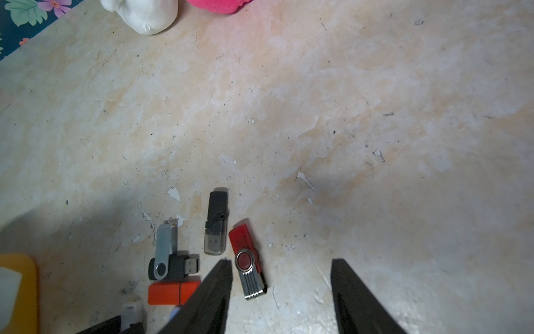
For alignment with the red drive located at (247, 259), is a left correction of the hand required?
Yes.
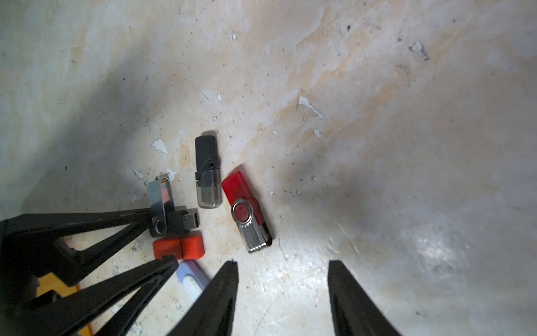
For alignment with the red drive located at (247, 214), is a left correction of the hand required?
Yes.
